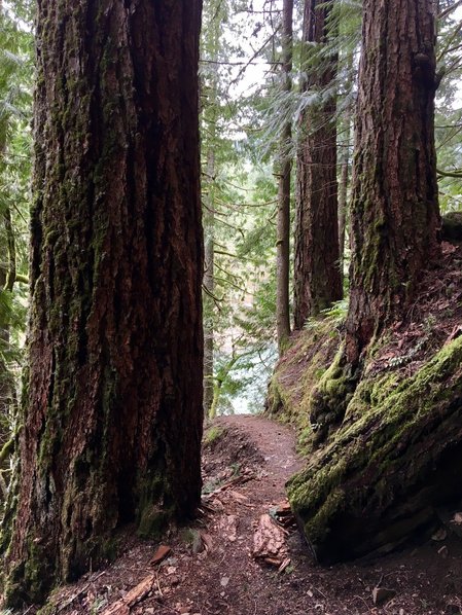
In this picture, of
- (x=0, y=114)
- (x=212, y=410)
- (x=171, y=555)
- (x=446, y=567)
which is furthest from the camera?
(x=212, y=410)

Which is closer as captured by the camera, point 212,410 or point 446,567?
point 446,567

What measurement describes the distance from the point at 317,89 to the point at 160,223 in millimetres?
5155

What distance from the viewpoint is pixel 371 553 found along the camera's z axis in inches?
85.4

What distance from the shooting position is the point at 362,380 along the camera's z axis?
3.40 m

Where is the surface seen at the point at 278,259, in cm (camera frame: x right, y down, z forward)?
(95, -96, 848)

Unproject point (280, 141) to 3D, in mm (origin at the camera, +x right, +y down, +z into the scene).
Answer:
(860, -2892, 7339)

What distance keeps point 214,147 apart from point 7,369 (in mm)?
6947

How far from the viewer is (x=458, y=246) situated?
146 inches

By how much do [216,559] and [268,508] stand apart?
742 millimetres

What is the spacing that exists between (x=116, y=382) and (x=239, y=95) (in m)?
7.18

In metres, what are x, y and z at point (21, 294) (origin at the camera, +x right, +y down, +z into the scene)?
(-3.34, -0.20, 6.72)

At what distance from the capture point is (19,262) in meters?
6.05

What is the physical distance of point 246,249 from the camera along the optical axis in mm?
9640

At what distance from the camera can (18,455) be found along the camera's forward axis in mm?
2576

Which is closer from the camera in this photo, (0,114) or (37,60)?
(37,60)

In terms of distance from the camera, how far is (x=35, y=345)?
8.22 ft

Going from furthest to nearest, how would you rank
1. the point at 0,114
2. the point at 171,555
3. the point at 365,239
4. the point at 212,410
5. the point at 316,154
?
the point at 212,410 → the point at 316,154 → the point at 0,114 → the point at 365,239 → the point at 171,555

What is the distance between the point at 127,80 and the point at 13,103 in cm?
378

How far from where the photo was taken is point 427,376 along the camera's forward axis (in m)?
2.25

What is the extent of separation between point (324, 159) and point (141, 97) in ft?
18.0

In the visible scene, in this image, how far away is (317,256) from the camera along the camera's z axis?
24.0 ft

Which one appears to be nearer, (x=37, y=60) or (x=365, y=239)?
(x=37, y=60)
